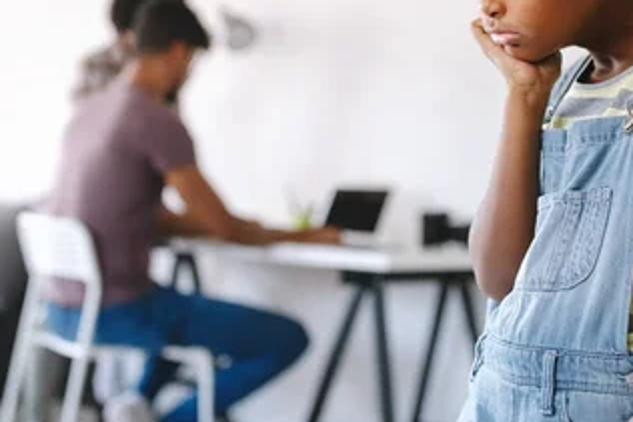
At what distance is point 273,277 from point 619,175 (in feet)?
10.1

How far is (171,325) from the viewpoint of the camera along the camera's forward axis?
2996mm

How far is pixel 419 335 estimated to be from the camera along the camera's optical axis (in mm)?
3501

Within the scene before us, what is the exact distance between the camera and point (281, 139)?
391 cm

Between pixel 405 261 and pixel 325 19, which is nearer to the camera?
pixel 405 261

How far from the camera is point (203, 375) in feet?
9.72

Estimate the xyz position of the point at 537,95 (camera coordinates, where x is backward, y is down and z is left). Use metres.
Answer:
(-1.04, -0.11, -0.21)

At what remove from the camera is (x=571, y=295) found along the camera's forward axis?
0.92 m

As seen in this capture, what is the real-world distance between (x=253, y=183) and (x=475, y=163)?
3.21 ft

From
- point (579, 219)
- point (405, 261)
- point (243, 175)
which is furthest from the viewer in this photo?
point (243, 175)

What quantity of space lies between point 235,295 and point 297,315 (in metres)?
0.31

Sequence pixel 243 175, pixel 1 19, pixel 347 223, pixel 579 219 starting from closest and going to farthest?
1. pixel 579 219
2. pixel 347 223
3. pixel 243 175
4. pixel 1 19

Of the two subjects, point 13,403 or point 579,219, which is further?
point 13,403

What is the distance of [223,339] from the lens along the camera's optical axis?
120 inches

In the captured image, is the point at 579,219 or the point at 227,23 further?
the point at 227,23

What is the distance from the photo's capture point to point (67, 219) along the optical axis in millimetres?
2889

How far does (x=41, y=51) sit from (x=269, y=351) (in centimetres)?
220

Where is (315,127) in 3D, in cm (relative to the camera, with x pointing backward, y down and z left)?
(-379, -29, 0)

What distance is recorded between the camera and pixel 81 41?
180 inches

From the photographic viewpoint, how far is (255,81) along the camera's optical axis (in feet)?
13.1

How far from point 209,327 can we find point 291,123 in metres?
1.08

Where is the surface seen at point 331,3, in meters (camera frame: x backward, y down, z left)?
(-3.73, -0.71, -0.05)

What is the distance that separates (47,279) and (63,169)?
0.32 metres
